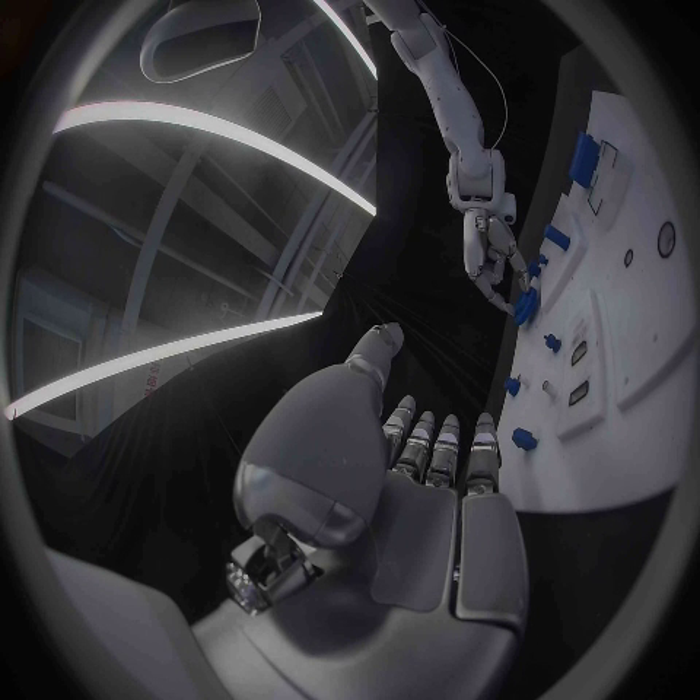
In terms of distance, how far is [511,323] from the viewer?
368 millimetres

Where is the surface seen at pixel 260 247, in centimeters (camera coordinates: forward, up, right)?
(226.6, 107.3, -118.9)

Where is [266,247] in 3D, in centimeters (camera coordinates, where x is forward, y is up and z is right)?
(233.2, 109.4, -113.6)

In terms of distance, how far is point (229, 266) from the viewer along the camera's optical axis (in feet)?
6.925

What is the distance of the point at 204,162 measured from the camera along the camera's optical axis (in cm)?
134.2

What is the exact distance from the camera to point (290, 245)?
2.542m

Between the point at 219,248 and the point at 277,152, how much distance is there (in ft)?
4.004

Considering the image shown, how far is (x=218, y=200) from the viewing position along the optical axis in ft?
5.213

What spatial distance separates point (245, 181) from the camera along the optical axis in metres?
1.819

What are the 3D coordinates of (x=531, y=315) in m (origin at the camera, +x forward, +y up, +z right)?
(0.253, 0.048, 0.298)

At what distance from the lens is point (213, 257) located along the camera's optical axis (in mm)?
1889

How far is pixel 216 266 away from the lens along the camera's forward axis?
6.482 ft

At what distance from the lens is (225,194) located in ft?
5.539
